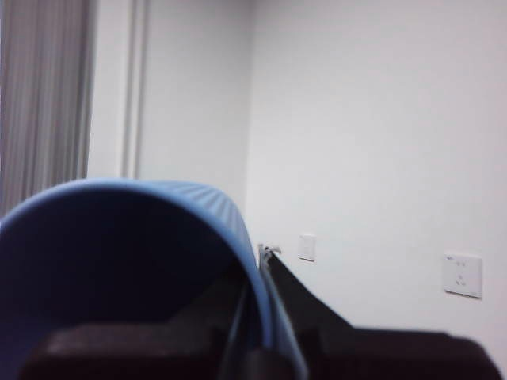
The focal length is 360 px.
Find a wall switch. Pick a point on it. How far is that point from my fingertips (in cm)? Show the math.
Where the fingertips would meet: at (262, 274), depth ≈ 12.3 cm
Wall switch: at (462, 272), depth ≈ 90.4 cm
Ahead = object depth - fingertip depth = 90.4 - 12.3 = 78.1 cm
Right of the fingertips ≈ 50.8 cm
Down from the fingertips ≈ 18.2 cm
Straight-line distance = sqrt(ahead^2 + right^2 + down^2) = sqrt(78.1^2 + 50.8^2 + 18.2^2) = 94.9 cm
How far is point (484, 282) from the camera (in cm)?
86.7
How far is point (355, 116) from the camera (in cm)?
118.6
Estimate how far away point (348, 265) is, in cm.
119.3
